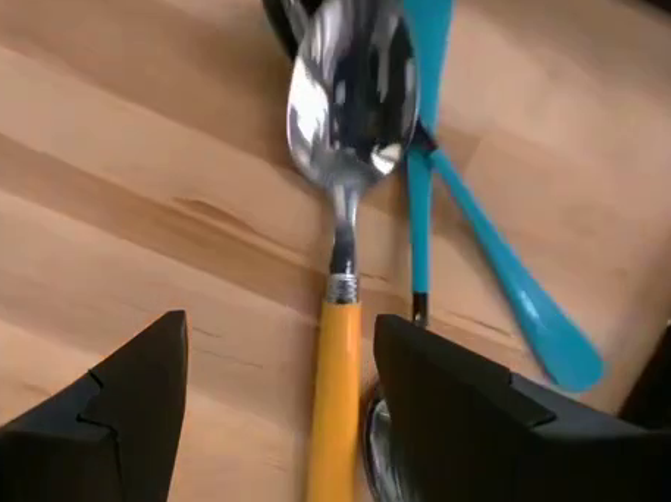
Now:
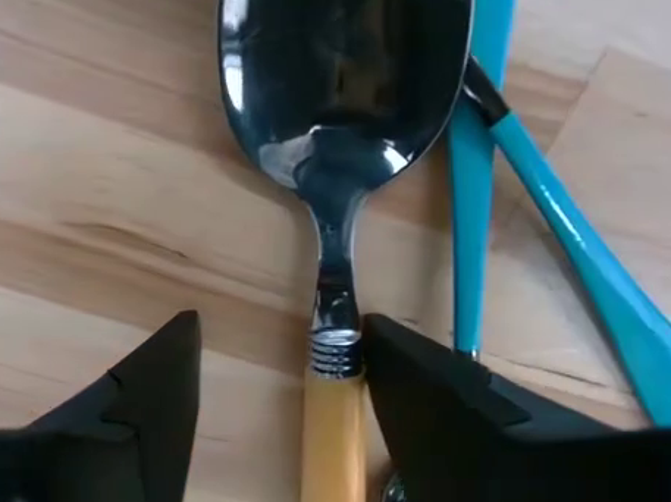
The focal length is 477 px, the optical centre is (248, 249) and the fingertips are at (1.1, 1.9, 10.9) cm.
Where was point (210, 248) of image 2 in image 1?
[262, 220]
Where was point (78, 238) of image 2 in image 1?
[181, 209]
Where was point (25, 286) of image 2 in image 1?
[141, 240]
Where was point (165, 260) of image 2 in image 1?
[233, 227]
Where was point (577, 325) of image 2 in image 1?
[488, 289]
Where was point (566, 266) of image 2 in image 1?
[479, 249]
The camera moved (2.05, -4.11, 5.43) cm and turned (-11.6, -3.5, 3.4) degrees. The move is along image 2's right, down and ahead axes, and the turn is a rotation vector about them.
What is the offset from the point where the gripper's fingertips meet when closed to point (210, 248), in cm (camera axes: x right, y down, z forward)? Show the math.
Same point in image 1: (262, 220)
Lens distortion: small
Without the rotation = (262, 220) rotated by (11.6, 3.5, -3.4) degrees = (288, 119)
Parallax in y = 119 - 248 = -129 px
Pixels from centre = 119 - 249 = -130 px
Depth = (focal length * move down - pixels from centre * move ahead) / parallax = (477 * (-4.11) - (-130) * 5.43) / (-129) = (-1960.47 - (-705.9)) / (-129) = -1254.57 / (-129) = 9.7 cm
Right of the camera = (x - centre x) * depth / focal length = (210 - 248) * 9.7 / 477 = -0.8 cm
Down from the camera = (y - centre y) * depth / focal length = (248 - 249) * 9.7 / 477 = 0.0 cm
From the fingertips = (right, down, depth) - fingertips = (-0.8, 0.0, 9.7) - (1.1, 1.9, 10.9) = (-1.9, -1.9, -1.2) cm
Between the fingers? no
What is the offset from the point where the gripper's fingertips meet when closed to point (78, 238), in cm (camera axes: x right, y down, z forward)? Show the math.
Same point in image 1: (181, 209)
Lens distortion: small
Without the rotation = (181, 209) rotated by (11.6, 3.5, -3.4) degrees = (203, 113)
Parallax in x = 203 - 78 = 125 px
Pixels from centre = 203 - 248 = -45 px
Depth = (focal length * move right - pixels from centre * move ahead) / parallax = (477 * 2.05 - (-45) * 5.43) / 125 = (977.85 - (-244.35)) / 125 = 1222.2 / 125 = 9.8 cm
Right of the camera = (x - centre x) * depth / focal length = (78 - 248) * 9.8 / 477 = -3.5 cm
Down from the camera = (y - centre y) * depth / focal length = (238 - 249) * 9.8 / 477 = -0.2 cm
From the fingertips = (right, down, depth) - fingertips = (-3.5, -0.2, 9.8) - (1.1, 1.9, 10.9) = (-4.6, -2.1, -1.1) cm
Between the fingers? no
